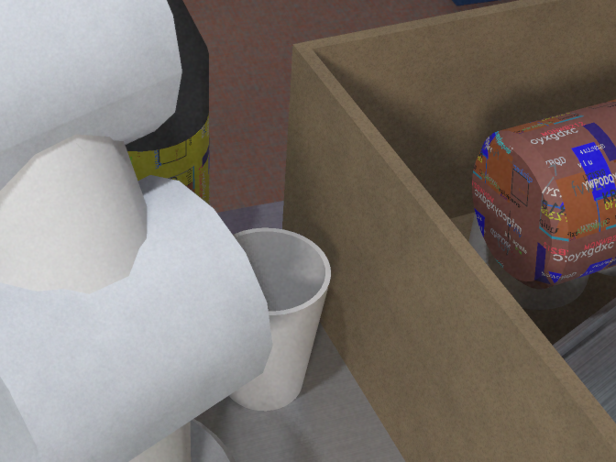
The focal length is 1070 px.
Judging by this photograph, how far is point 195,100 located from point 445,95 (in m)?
0.190

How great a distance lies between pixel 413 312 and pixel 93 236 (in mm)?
202

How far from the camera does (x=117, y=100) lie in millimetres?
401

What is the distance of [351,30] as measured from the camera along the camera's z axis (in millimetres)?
2489

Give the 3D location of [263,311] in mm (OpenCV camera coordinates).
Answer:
(-19, 34, 447)

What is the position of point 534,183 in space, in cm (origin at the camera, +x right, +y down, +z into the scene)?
(11.7, -2.4, 55.1)

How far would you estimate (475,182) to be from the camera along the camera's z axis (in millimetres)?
610

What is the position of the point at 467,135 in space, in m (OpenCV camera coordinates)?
(0.107, -0.064, 0.716)

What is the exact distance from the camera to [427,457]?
579mm

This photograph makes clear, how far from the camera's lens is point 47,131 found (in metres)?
0.384

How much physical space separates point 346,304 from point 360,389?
2.12 inches

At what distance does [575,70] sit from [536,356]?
12.85 inches

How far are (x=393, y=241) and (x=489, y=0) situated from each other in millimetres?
2181

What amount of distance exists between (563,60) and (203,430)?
34.3 centimetres

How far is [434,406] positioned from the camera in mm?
555

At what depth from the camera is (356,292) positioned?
617 mm

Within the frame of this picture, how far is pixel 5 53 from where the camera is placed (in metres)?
0.366

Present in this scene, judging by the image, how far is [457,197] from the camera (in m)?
0.754
